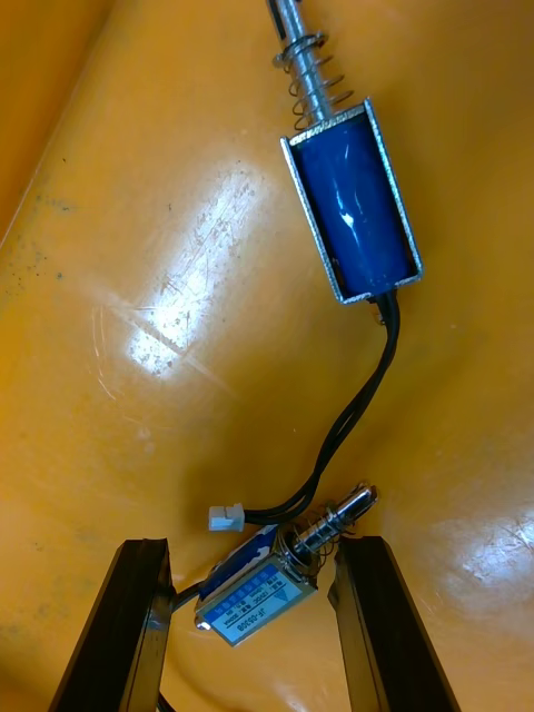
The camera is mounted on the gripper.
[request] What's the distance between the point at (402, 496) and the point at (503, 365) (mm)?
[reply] Around 38 mm, point to point.
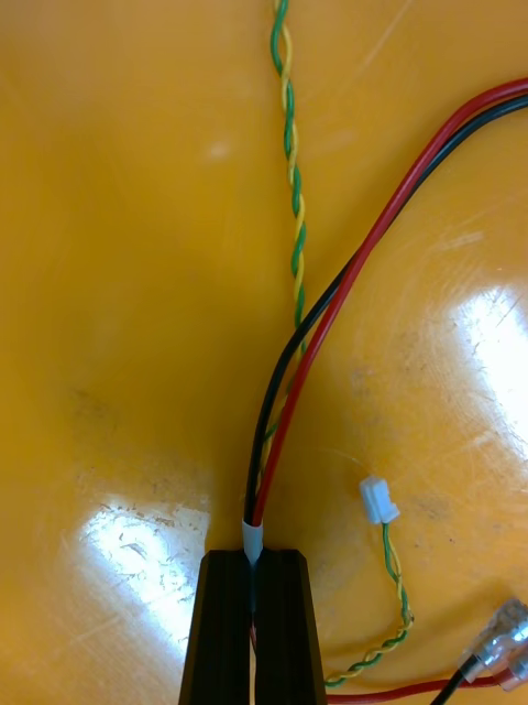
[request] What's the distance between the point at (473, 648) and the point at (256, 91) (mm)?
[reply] Around 131 mm, point to point.
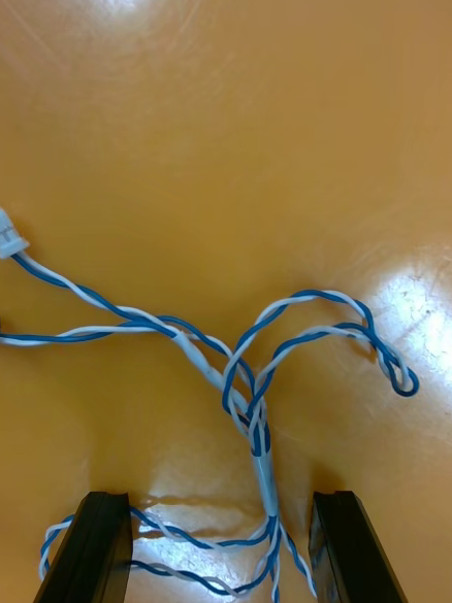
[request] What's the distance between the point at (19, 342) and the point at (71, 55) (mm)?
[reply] Around 58 mm, point to point.
